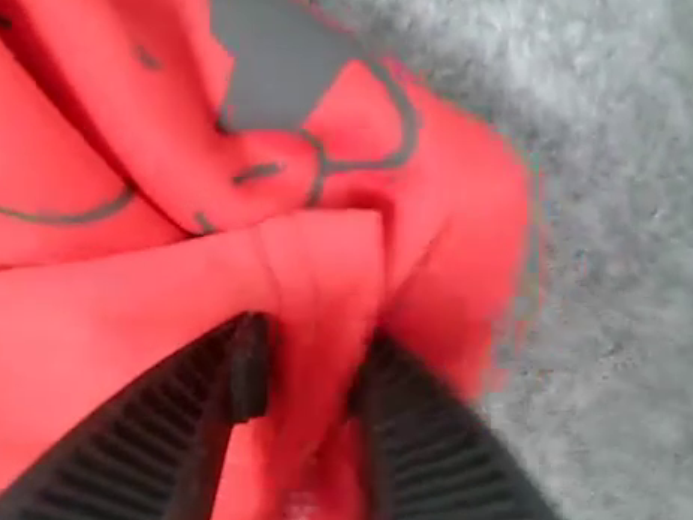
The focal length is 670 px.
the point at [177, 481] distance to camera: 9 cm
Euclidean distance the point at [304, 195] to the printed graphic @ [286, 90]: 2 cm
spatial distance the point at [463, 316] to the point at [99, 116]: 8 cm
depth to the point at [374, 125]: 13 cm
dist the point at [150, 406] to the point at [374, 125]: 6 cm
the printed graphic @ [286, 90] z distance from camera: 13 cm
